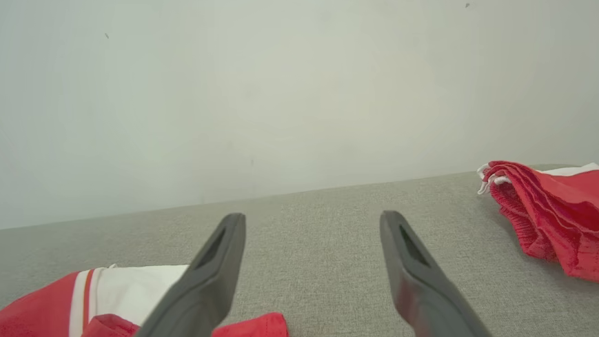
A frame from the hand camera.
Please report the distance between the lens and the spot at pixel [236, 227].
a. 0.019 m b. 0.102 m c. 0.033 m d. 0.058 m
b. 0.102 m

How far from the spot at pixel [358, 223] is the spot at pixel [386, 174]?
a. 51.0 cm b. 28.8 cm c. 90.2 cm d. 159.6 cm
b. 28.8 cm

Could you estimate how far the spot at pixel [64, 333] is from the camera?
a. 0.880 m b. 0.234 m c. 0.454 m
b. 0.234 m

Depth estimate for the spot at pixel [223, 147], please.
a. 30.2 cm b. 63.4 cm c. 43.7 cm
b. 63.4 cm

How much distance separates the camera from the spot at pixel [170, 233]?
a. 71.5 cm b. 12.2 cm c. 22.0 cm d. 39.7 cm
d. 39.7 cm

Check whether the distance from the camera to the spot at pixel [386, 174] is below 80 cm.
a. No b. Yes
b. Yes

